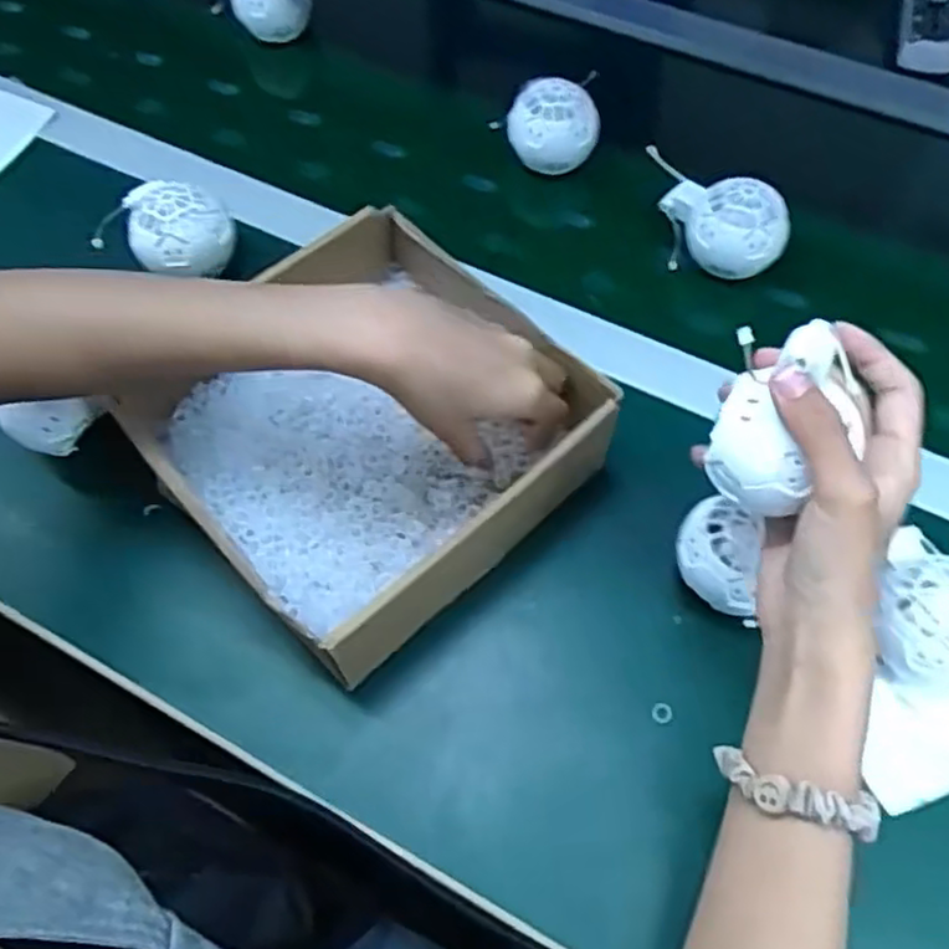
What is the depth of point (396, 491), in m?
0.444
